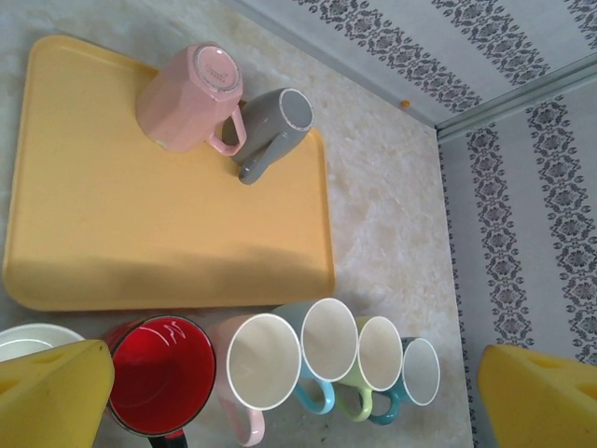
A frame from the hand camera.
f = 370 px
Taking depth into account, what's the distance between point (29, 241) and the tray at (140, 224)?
about 97 mm
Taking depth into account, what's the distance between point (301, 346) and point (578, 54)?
about 770 mm
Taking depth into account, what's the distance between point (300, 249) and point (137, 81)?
about 288 mm
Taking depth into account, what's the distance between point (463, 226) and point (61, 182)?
about 804 mm
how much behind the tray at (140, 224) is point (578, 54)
about 310 mm
